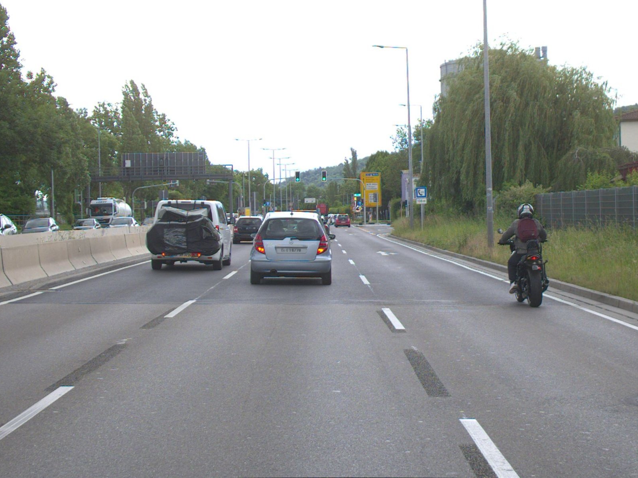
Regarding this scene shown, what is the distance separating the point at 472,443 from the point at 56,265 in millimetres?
22366

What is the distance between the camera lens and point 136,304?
22731 millimetres

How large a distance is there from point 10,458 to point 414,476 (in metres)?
2.55

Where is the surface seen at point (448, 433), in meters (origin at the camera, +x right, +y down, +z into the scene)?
(0.91, 1.35, 9.56)

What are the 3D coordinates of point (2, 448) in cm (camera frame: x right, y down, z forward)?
(-205, 135, 890)

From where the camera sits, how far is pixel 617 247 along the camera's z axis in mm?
35533

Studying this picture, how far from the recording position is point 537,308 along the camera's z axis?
2239cm

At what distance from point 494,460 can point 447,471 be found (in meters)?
0.55

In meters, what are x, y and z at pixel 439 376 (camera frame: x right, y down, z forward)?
(1.14, 1.30, 12.94)

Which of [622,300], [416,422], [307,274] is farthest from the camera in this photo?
[307,274]

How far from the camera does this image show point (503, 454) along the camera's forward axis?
8.78 meters

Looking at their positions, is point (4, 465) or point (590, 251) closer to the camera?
point (4, 465)

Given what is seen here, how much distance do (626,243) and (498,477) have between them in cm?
2841

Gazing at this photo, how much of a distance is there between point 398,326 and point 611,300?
6557 millimetres

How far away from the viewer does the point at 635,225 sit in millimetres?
35816

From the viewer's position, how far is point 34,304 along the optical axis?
22.7m

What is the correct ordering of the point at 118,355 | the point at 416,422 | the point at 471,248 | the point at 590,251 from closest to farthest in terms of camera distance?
the point at 416,422 < the point at 118,355 < the point at 590,251 < the point at 471,248

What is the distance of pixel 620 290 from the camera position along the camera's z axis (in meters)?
24.1

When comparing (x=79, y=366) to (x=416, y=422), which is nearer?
(x=416, y=422)

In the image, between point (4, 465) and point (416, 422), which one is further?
point (416, 422)

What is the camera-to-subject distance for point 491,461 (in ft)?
28.0

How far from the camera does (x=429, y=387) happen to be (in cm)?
1217

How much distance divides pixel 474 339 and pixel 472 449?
311 inches
